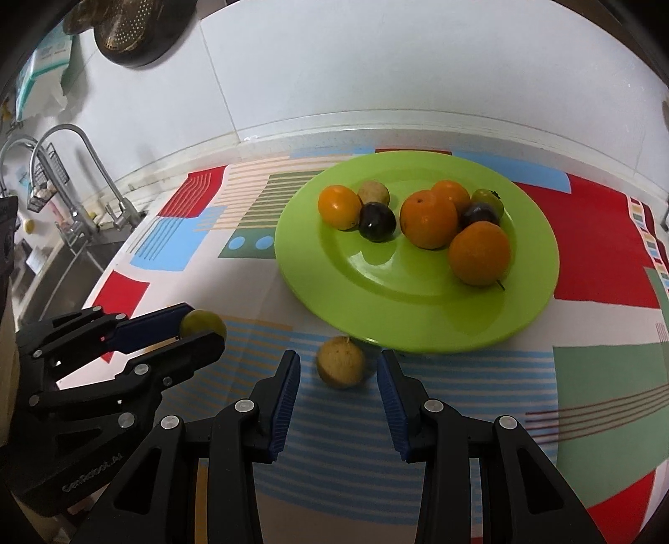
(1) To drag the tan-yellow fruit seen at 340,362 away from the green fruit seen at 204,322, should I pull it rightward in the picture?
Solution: Yes.
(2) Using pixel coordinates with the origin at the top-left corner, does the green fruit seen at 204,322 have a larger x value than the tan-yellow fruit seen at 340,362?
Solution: No.
